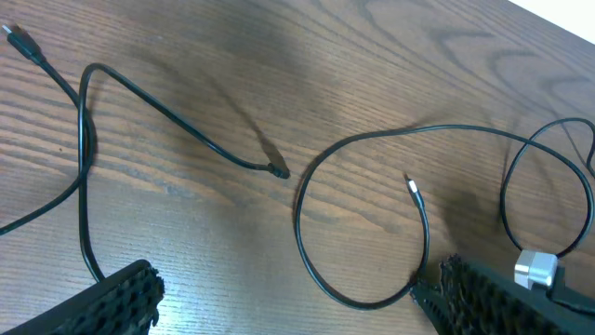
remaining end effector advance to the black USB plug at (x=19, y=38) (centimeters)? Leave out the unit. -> 17.9
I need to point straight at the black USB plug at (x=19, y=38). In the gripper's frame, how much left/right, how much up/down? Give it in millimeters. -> 215 to the left, then 60 up
